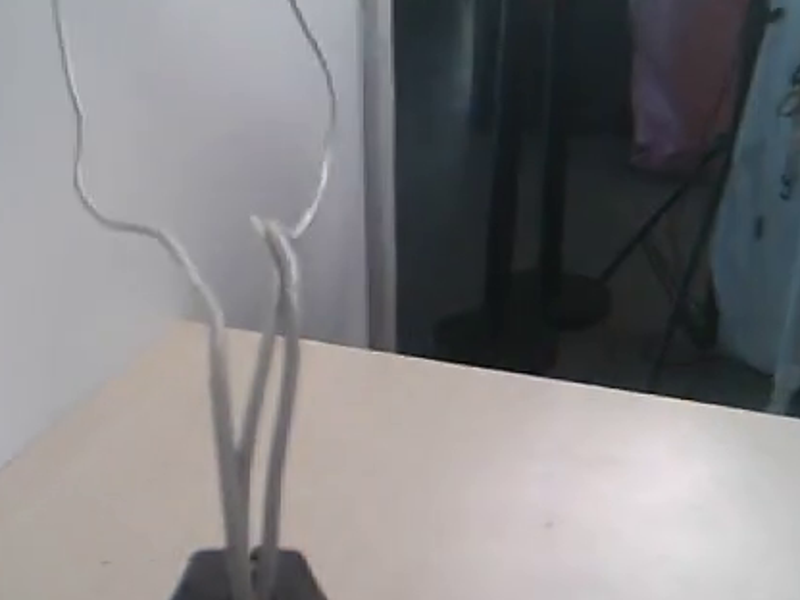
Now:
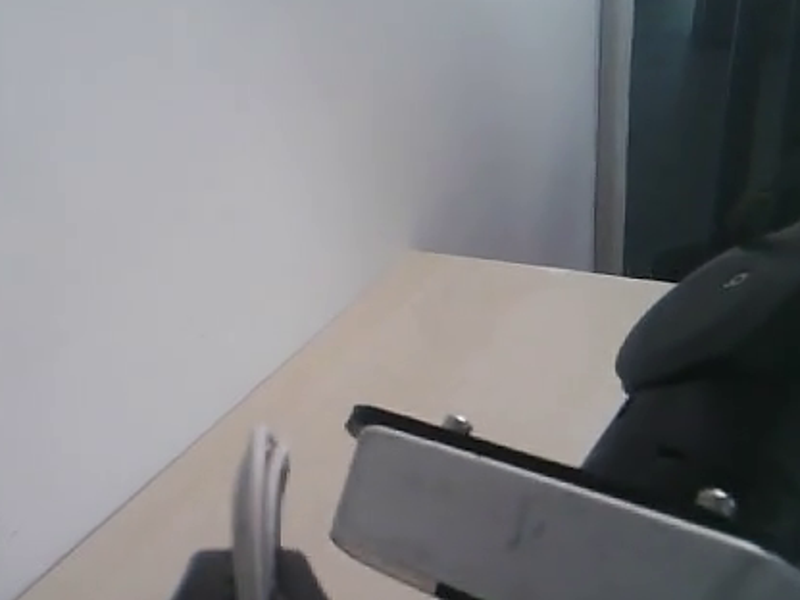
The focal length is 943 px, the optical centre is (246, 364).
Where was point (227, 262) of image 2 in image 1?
out of view
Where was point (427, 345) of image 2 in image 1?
[185, 420]
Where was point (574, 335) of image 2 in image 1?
[325, 410]
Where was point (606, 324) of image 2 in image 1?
[356, 398]
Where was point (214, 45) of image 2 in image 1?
out of view
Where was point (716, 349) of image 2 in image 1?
moved
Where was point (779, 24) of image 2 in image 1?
[538, 109]
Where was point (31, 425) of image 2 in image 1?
out of view
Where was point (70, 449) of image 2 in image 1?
out of view
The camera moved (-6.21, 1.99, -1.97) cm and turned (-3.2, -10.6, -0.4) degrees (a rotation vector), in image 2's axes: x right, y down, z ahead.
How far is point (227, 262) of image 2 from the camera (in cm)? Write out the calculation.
In image 1: out of view, so can't triangulate
Estimated depth ≈ 74.2 cm
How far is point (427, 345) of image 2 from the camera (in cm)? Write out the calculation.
In image 1: (185, 420)
Lens distortion: small
With the camera's turn undone = (185, 420) rotated by (3.2, 10.6, 0.4) degrees = (360, 367)
Disparity in x = 360 - 427 = -67 px
Pixels from centre = 360 - 246 = 114 px
Depth = (focal length * move right - pixels from centre * move ahead) / disparity = (943 * (-6.21) - 114 * (-1.97)) / (-67) = (-5856.03 - (-224.58)) / (-67) = -5631.45 / (-67) = 84.1 cm
